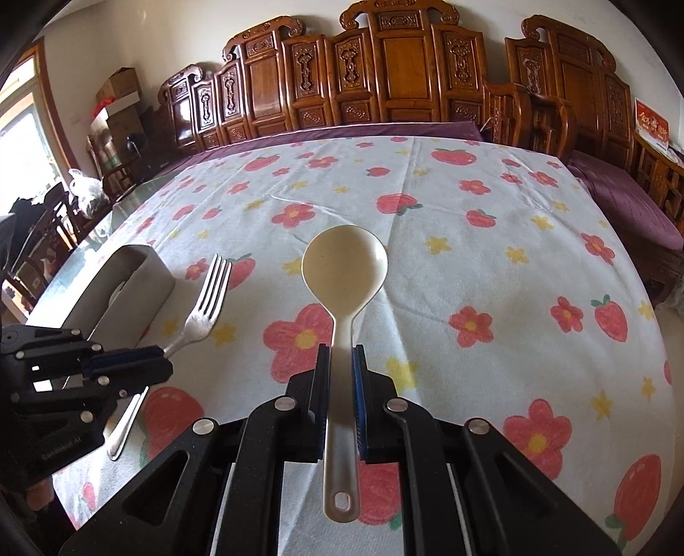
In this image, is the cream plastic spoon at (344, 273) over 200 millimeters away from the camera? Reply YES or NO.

NO

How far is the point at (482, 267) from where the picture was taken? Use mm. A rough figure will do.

The depth is 210 millimeters.

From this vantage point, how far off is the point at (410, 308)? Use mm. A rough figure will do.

197 millimeters, roughly.

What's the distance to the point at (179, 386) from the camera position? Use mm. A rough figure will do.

Close to 181 millimeters.

